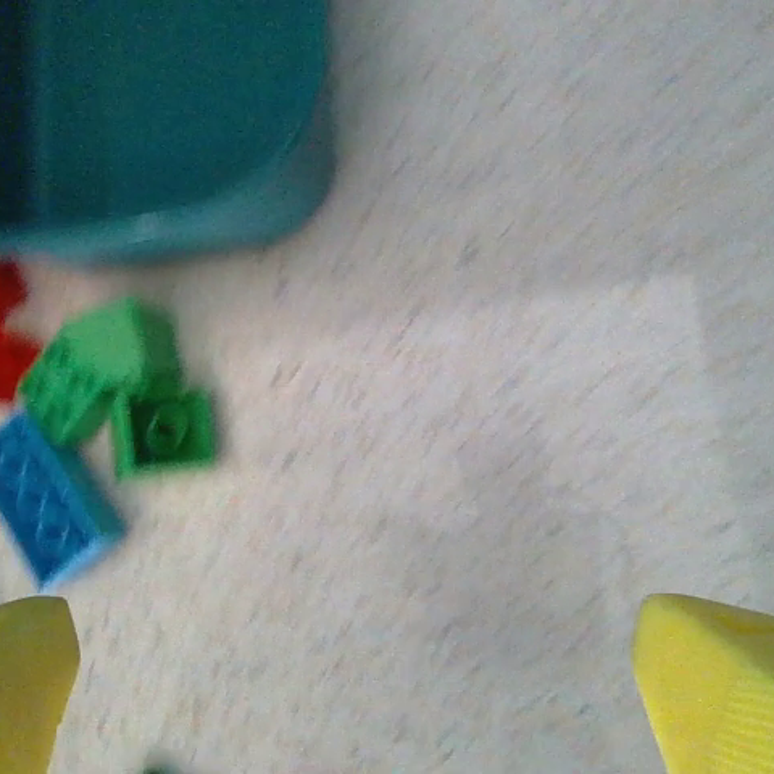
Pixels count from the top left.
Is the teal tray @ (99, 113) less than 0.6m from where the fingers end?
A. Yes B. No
A. Yes
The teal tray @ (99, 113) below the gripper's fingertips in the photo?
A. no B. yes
A. no
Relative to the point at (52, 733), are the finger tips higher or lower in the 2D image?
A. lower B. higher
B. higher
